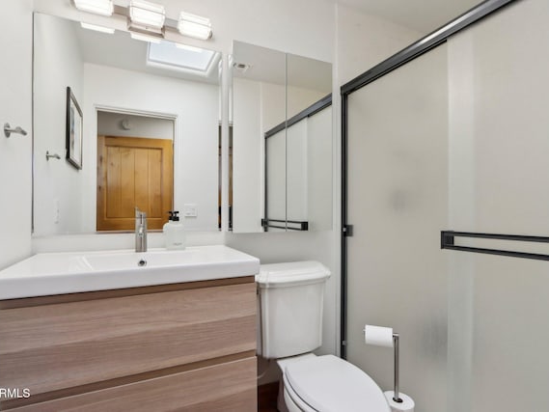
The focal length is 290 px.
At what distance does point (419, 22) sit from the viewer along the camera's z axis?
2.00 meters

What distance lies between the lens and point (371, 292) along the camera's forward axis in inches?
63.1

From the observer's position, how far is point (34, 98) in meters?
1.16

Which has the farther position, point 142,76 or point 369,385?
point 142,76

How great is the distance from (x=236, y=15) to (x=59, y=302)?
1.53 metres

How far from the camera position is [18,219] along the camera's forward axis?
1031 millimetres

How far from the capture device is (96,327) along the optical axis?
818 mm

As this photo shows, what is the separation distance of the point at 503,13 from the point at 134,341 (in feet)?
5.30

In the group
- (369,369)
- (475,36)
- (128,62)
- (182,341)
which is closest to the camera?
(182,341)

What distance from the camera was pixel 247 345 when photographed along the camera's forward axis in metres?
1.03

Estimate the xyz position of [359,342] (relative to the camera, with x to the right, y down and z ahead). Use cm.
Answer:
(48, 78, 168)

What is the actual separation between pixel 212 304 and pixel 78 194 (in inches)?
32.7

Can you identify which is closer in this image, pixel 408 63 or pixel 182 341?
pixel 182 341

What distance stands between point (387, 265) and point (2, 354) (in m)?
1.49

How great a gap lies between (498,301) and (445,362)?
371 mm

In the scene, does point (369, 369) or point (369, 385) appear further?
point (369, 369)

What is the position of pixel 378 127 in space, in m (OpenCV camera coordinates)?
(0.56, -0.42, 1.58)

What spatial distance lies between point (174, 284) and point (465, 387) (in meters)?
1.16

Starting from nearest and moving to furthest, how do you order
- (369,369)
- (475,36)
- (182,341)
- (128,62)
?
(182,341) → (475,36) → (128,62) → (369,369)

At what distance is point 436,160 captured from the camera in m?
1.26

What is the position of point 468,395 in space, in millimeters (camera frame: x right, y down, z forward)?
(739, 721, 1129)

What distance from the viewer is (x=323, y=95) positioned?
1769mm

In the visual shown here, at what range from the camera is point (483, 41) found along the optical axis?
108 cm
